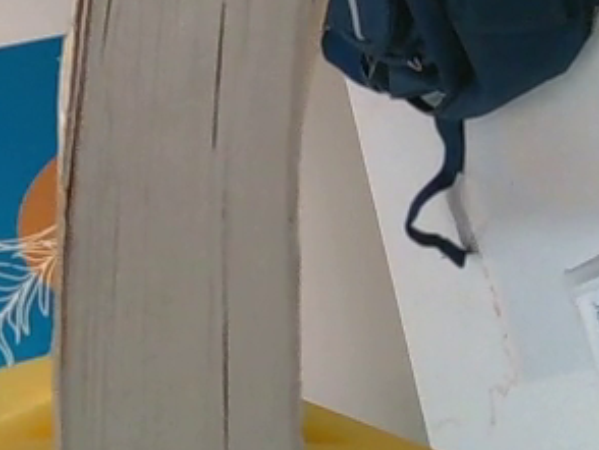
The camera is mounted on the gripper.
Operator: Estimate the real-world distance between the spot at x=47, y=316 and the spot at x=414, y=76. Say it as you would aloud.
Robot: forty-three centimetres
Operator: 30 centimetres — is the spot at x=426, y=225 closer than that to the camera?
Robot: no
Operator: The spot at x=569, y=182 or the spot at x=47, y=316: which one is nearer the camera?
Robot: the spot at x=569, y=182
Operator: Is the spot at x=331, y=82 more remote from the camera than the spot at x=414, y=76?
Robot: yes
